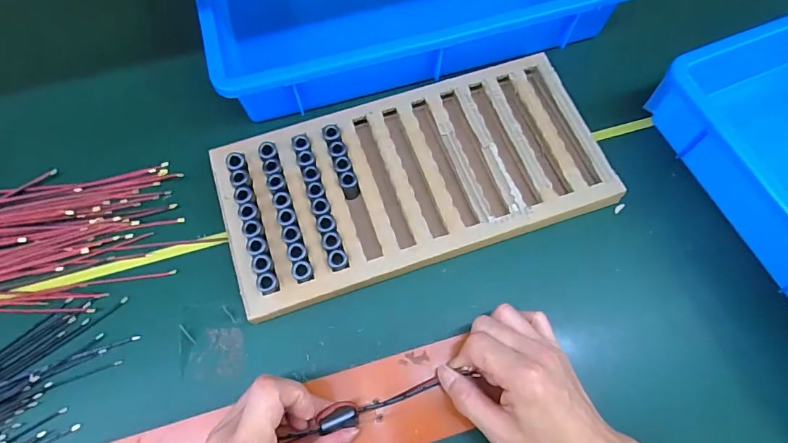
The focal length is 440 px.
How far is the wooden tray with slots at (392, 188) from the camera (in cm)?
43.8
